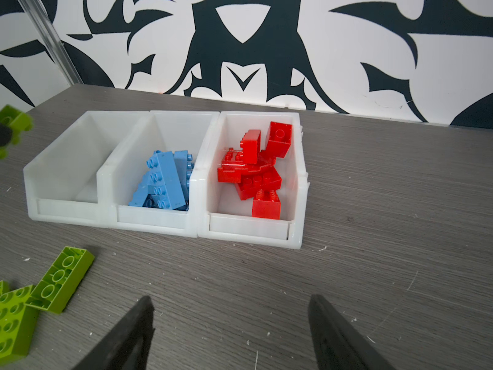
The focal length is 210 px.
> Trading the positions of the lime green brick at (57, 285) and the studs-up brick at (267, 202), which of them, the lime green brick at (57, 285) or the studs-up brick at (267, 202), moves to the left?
the studs-up brick
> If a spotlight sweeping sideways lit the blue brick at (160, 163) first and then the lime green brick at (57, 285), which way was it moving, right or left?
left
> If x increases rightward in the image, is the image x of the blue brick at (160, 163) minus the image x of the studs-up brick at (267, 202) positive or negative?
negative
